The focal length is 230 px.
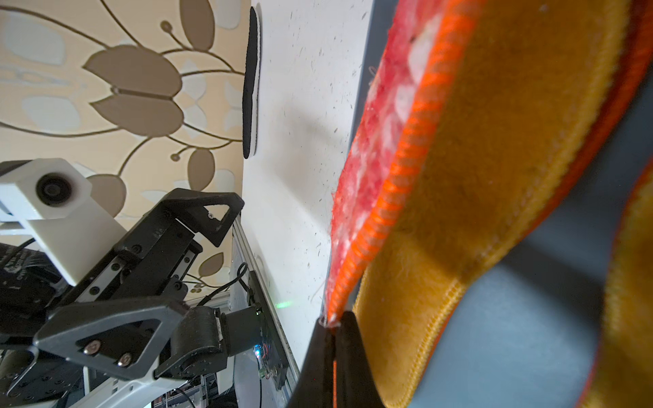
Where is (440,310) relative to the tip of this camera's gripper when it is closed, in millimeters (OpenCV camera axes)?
(54, 1, 19)

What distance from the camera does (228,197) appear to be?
0.230m

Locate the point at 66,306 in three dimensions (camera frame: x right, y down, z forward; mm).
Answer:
(-171, 64, 147)

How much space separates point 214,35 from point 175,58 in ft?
0.290

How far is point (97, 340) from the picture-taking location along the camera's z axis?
0.151 meters

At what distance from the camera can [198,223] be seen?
0.793ft

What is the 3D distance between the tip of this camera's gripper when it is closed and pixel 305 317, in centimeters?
20.6

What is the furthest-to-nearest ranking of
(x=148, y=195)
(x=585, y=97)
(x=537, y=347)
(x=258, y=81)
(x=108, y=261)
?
(x=148, y=195), (x=258, y=81), (x=108, y=261), (x=537, y=347), (x=585, y=97)

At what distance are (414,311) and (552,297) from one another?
0.058 metres

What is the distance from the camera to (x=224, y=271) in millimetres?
758

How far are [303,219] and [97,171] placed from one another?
19.46 inches

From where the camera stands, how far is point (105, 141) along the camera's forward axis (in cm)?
45.0

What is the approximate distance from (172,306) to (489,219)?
18.8cm

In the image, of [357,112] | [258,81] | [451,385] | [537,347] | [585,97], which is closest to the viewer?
[585,97]

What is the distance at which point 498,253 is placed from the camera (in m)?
0.093

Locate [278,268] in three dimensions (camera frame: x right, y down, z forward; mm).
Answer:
(-81, 96, 344)

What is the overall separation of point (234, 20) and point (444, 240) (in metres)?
0.567

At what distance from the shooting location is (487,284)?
0.108 m

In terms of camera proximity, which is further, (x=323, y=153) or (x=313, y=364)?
(x=323, y=153)

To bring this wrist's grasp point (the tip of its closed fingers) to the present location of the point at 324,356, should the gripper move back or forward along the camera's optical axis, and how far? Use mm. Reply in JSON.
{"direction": "back", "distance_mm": 22}

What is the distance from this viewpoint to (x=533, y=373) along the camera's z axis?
95 millimetres

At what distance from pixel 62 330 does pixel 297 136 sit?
224 mm

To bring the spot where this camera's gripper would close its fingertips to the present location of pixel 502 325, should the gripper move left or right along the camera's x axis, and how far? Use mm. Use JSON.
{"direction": "right", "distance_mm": 77}

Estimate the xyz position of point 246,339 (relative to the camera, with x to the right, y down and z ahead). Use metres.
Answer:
(-0.146, 0.221, 0.387)

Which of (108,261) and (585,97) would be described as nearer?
(585,97)

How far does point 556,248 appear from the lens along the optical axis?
3.40 inches
